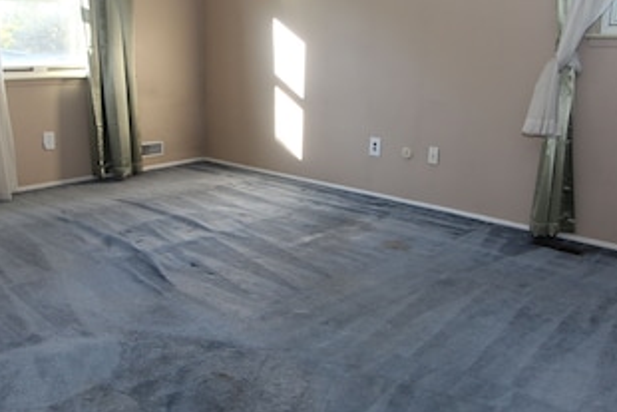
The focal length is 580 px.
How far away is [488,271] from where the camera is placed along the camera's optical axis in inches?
126

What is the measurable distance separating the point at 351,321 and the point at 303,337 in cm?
26

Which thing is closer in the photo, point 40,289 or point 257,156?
point 40,289

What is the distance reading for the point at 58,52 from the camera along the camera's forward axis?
15.6ft

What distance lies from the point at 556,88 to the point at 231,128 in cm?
308

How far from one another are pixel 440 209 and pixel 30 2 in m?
3.56

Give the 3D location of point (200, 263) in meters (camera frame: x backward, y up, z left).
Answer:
(-3.22, -0.32, 0.61)

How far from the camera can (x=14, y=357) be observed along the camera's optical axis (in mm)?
2224

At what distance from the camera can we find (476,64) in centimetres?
393

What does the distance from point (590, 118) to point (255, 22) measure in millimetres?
2913

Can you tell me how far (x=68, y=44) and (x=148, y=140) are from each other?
1110 millimetres

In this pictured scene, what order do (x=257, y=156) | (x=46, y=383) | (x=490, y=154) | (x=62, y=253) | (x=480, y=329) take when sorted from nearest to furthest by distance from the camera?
(x=46, y=383), (x=480, y=329), (x=62, y=253), (x=490, y=154), (x=257, y=156)

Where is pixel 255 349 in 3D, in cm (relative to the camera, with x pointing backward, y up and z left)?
(-235, -57, 22)

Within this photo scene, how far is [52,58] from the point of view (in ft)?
15.5

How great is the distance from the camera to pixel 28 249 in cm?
335

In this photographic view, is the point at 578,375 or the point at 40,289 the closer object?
the point at 578,375

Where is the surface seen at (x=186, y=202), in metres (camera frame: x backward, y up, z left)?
(-4.45, 0.03, 0.95)

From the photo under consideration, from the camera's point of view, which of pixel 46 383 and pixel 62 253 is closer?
pixel 46 383

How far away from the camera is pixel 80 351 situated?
7.49 feet

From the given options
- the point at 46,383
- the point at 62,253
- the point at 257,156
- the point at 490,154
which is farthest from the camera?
the point at 257,156

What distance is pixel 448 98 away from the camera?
410cm

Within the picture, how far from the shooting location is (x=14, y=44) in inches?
177

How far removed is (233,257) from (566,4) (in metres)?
2.40
